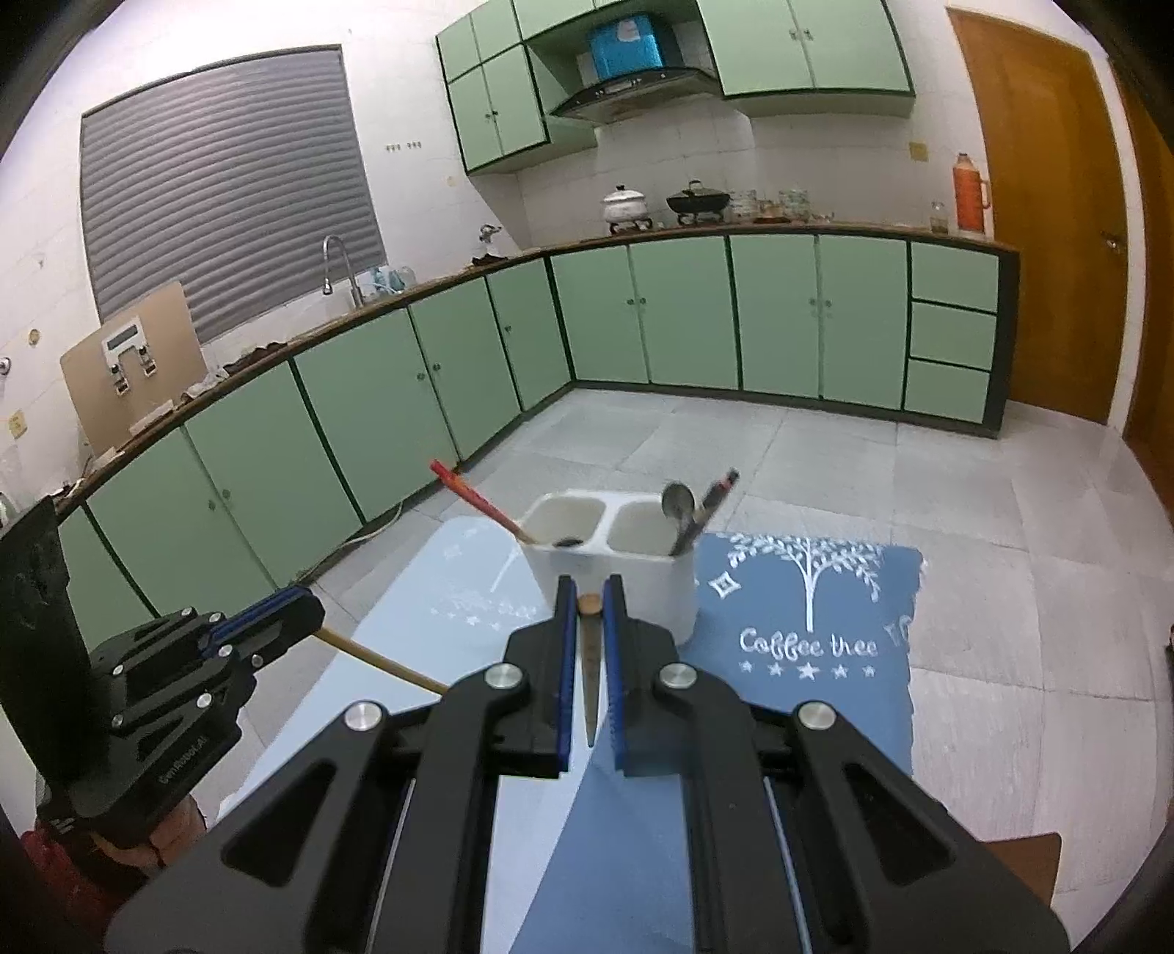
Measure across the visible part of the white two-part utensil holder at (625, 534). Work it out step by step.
Physical size ≈ 14.0 cm
Opposite edges: (528, 562), (693, 571)
Size in the image = √((693 - 528)² + (571 - 562)²) = 165 px
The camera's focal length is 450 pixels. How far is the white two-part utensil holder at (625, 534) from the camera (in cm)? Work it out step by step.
Depth = focal length · physical size / size in the image = 450 · 14.0 / 165 = 38.2 cm
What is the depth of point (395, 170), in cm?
180.0
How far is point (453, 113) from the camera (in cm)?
191.0
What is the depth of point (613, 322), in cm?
211.7
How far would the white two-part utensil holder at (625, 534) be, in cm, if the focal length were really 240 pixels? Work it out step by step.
Depth = focal length · physical size / size in the image = 240 · 14.0 / 165 = 20.4 cm
